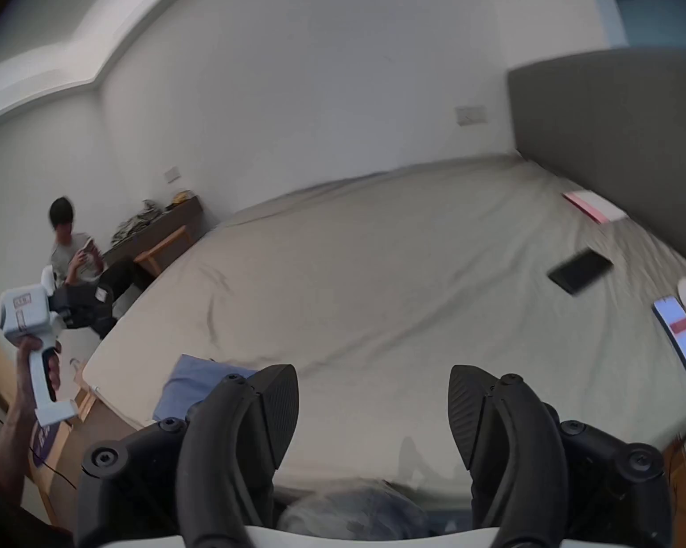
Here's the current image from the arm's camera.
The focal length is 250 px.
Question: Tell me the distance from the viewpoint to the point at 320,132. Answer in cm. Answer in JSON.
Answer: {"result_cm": 133.6}

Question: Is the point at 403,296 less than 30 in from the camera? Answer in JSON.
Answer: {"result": true}

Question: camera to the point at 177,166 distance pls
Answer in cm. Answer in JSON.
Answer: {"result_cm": 162.2}

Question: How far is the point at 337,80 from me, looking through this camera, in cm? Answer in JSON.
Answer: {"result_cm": 114.0}

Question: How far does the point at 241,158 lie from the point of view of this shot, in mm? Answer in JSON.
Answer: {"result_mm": 1515}

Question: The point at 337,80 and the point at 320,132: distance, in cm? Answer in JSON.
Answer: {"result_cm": 32.4}

